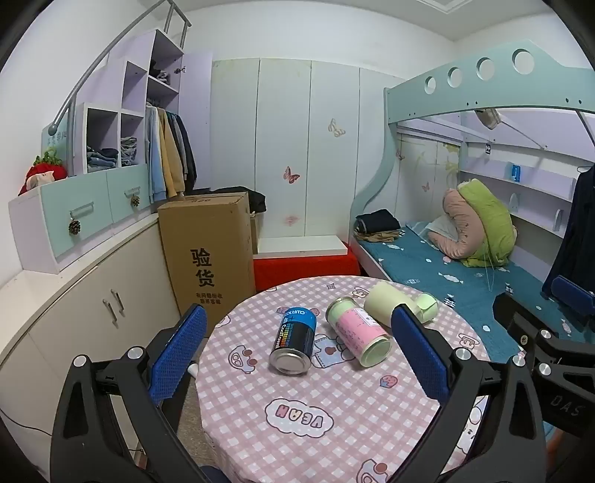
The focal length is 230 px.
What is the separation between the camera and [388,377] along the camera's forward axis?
314 mm

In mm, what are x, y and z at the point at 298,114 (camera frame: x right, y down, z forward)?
(10, -965, 1558)

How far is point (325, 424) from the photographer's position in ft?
0.80

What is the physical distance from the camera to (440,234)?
1520 mm

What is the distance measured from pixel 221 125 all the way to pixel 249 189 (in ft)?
1.82

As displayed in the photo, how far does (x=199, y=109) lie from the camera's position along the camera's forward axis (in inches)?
54.50

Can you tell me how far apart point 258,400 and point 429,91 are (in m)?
1.60

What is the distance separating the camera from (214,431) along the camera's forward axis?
0.22 m

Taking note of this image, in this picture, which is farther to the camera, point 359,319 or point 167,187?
point 167,187

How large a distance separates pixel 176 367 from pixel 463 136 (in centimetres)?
254.2

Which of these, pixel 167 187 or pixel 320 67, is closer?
pixel 167 187

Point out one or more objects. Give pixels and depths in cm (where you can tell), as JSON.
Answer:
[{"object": "blue sheet", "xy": [465, 282], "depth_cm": 107.1}, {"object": "pink checked cloth", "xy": [335, 438]}, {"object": "tall cardboard box", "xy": [208, 253], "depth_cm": 110.0}, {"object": "red bench", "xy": [305, 268], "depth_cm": 155.1}, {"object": "pale green cup", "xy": [387, 303], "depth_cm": 42.0}]

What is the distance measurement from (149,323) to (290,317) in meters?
0.88

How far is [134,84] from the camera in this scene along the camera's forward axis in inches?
32.32

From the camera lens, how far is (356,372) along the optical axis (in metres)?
0.34

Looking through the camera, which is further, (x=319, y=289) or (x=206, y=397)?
(x=319, y=289)

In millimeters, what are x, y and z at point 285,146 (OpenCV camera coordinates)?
(-94, -724, 1638)

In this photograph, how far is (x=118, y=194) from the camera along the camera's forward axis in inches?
31.22
